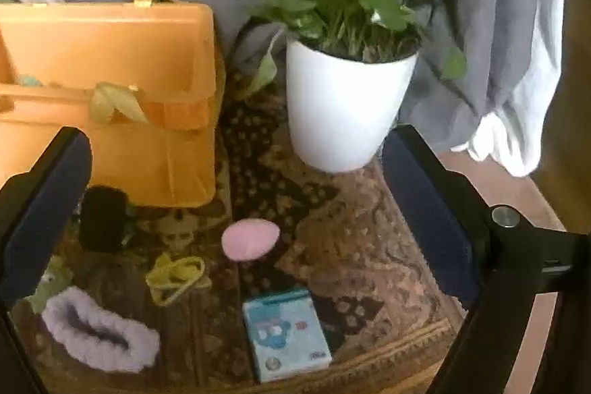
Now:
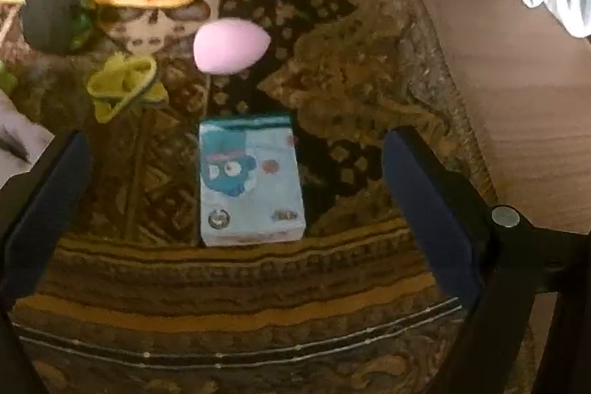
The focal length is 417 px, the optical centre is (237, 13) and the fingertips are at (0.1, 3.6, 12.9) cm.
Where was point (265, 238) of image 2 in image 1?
[304, 371]
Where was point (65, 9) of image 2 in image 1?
[115, 219]
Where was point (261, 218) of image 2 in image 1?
[302, 360]
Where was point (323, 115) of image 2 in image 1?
[326, 281]
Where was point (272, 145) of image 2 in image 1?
[299, 311]
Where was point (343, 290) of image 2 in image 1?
out of view
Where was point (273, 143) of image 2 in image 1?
[300, 309]
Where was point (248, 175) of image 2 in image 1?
[287, 333]
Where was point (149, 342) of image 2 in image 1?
out of view
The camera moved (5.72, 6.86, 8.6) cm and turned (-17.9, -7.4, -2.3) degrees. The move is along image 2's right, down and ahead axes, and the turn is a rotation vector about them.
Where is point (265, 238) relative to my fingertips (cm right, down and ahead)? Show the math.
Same point in image 1: (304, 371)
Lens distortion: too large to triangulate
Estimated depth ≈ 19.0 cm
Right of the camera ≈ 1.4 cm
Down from the camera ≈ 11.4 cm
From the fingertips = (right, down, depth) − fingertips = (1.4, 11.4, 19.0) − (0.1, 3.6, 12.9) = (1.3, 7.8, 6.1) cm
Between the fingers? no
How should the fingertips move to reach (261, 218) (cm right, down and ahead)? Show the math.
Same point in image 1: (302, 360)
Lens distortion: too large to triangulate
Estimated depth ≈ 18.7 cm
Right of the camera ≈ 1.2 cm
Down from the camera ≈ 10.1 cm
From the fingertips = (right, down, depth) − fingertips = (1.2, 10.1, 18.7) − (0.1, 3.6, 12.9) = (1.1, 6.5, 5.8) cm
Between the fingers? no
